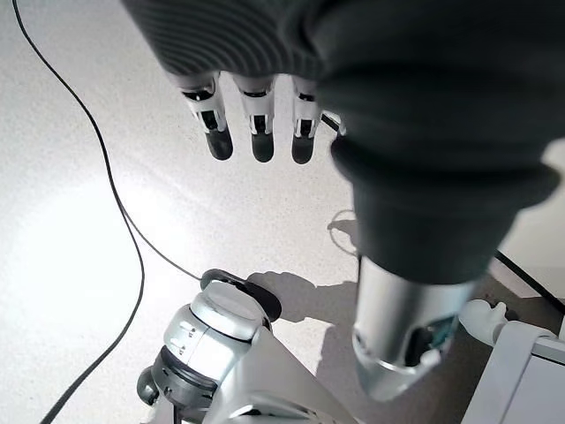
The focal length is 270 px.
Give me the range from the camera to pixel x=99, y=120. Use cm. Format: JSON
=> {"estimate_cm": 63.2}
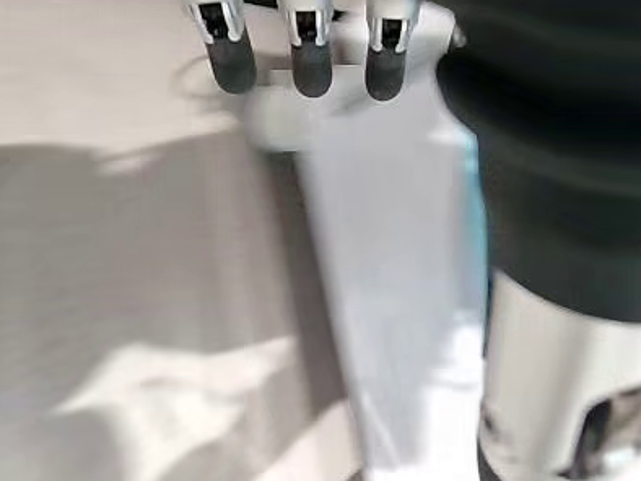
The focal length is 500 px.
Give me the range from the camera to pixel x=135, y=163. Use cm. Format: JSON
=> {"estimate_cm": 66.2}
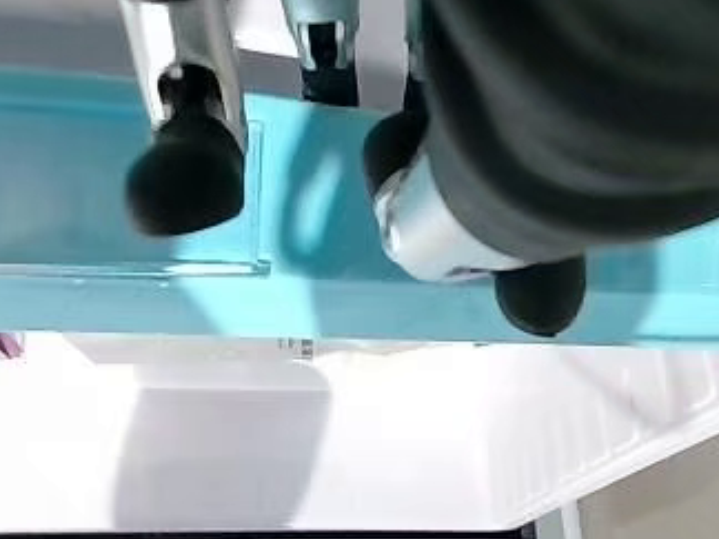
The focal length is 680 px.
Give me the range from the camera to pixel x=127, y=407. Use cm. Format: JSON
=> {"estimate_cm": 46.3}
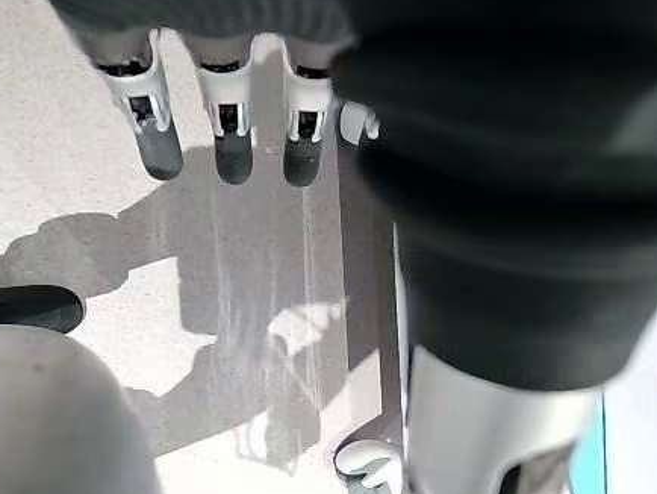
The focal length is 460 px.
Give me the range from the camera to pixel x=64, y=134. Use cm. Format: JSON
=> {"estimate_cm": 60.0}
